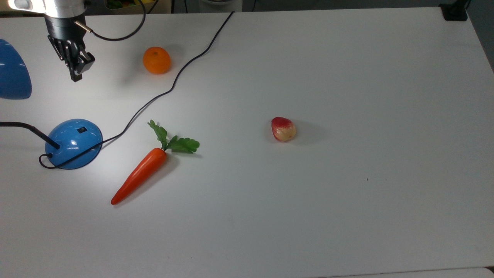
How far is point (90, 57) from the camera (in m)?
0.741
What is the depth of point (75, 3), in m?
0.651
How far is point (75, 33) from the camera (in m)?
0.698
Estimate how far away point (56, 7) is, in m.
0.639
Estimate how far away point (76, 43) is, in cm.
71.4
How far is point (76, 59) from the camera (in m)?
0.762
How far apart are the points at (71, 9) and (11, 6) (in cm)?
10.4
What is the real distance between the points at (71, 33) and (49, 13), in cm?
5.3
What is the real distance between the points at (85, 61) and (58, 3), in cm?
12.7
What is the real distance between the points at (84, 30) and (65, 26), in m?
0.044
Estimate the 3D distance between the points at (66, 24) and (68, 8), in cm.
3.8
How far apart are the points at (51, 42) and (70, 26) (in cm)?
11.8
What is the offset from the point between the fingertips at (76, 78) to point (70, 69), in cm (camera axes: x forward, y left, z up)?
-2.9, 0.0, 1.7
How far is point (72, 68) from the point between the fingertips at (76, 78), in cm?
4.6
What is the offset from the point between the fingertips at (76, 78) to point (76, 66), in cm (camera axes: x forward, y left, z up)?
-5.8, -2.8, 1.7
